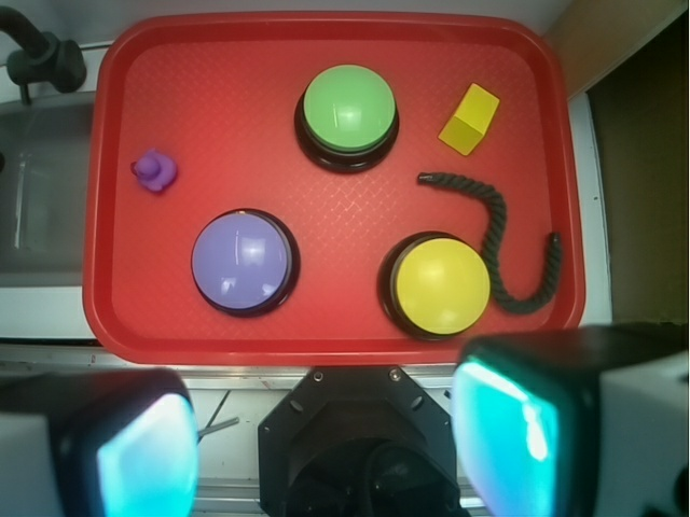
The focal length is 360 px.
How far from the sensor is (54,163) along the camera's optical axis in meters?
0.302

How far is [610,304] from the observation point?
11.69 inches

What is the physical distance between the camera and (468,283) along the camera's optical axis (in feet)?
0.834

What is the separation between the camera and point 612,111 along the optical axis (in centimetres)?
28.8

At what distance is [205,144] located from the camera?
0.301 m

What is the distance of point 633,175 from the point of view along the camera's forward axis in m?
0.275

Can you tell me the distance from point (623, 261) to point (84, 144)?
0.484 m

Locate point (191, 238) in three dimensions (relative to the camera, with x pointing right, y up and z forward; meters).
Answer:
(-0.113, 0.021, 0.294)

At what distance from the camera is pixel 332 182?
299 millimetres

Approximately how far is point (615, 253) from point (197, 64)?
406 millimetres

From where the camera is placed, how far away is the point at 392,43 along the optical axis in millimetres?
310

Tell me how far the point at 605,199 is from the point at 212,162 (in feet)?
1.145

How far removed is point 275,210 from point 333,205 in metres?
0.049

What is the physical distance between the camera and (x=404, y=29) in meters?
0.306

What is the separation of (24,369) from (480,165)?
0.431 metres

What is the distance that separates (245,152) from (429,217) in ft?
0.542

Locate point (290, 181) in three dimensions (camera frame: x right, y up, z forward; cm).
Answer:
(-3.1, 6.9, 29.9)

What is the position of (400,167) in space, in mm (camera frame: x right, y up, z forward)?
(62, 82, 300)
